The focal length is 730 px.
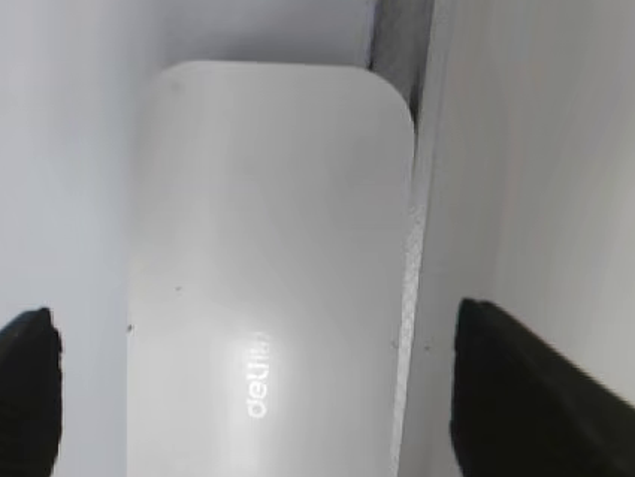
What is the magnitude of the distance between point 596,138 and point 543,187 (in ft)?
0.062

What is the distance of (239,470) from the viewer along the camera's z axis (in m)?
0.191

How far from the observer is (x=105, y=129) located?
19.6cm

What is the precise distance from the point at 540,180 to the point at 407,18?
2.27 inches

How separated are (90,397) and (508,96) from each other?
146mm

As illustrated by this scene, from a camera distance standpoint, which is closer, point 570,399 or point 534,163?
point 570,399

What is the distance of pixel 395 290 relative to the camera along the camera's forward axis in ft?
0.596

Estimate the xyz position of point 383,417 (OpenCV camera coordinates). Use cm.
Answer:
(1.6, 4.5, 18.9)

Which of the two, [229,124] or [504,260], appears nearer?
[229,124]

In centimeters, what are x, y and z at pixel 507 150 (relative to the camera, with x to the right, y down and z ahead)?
(5.2, -2.4, 20.5)

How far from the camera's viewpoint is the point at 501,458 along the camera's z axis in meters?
0.104

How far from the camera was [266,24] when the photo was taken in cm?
19.1

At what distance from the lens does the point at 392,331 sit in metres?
0.183

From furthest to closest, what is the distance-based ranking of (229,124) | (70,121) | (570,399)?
(70,121) → (229,124) → (570,399)

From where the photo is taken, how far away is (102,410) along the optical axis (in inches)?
8.46

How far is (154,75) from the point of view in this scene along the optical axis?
19.3 cm

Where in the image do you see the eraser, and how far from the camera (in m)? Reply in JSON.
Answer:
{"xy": [265, 169], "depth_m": 0.172}

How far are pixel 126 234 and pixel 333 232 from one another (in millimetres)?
64
